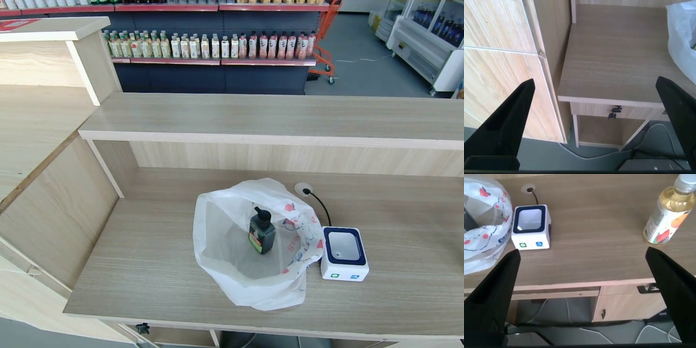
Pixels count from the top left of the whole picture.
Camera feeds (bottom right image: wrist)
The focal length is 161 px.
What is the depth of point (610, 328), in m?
1.00
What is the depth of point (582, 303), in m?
1.05
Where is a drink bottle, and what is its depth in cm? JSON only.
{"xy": [668, 210], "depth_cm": 33.5}
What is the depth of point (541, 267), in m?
0.41
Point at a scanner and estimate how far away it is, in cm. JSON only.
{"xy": [531, 225], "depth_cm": 41.7}
